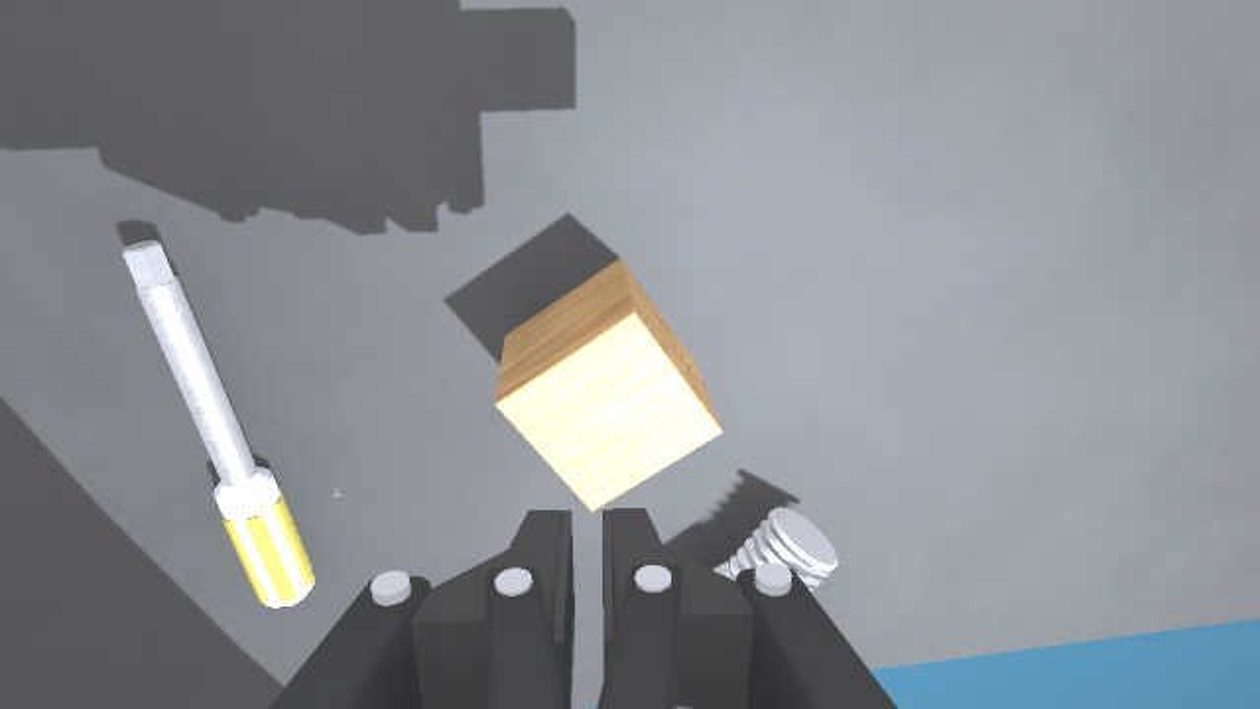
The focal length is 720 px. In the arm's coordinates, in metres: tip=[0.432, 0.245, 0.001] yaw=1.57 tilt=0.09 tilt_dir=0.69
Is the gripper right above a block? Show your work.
Block: at (605, 388)
Spot straight below the gripper: (576, 373)
Error right in the picture ≈ 0.007 m
Error up in the picture ≈ -0.005 m
Picture right, in the arm's axes = (cos(yaw), sin(yaw)) = (cos(1.57), sin(1.57)) = (0.001, 1.000)
Picture up, in the arm's axes = (-sin(yaw), cos(yaw)) = (-1.000, 0.001)
Move = error right · picture right + error up · picture up = 0.007 · (0.001, 1.000) + (-0.005) · (-1.000, 0.001) = (0.005, 0.007) m
New position = tip + move = (0.432, 0.245) + (0.005, 0.007) = (0.437, 0.252) m
Distance to move = √(0.005² + 0.007²) = 0.009 m
Lined up (within 0.02 m)? 0.009 < 0.02, so yes
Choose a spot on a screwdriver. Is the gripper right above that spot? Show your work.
Screwdriver: at (243, 481)
Spot straight below the gripper: (576, 373)
Error right in the picture ≈ -0.096 m
Error up in the picture ≈ -0.046 m
Picture right, in the arm's axes = (cos(yaw), sin(yaw)) = (cos(1.57), sin(1.57)) = (0.001, 1.000)
Picture up, in the arm's axes = (-sin(yaw), cos(yaw)) = (-1.000, 0.001)
Move = error right · picture right + error up · picture up = -0.096 · (0.001, 1.000) + (-0.046) · (-1.000, 0.001) = (0.046, -0.096) m
New position = tip + move = (0.432, 0.245) + (0.046, -0.096) = (0.478, 0.149) m
Distance to move = √(0.046² + (-0.096)²) = 0.106 m
Lined up (within 0.02 m)? 0.106 ≥ 0.02, so no
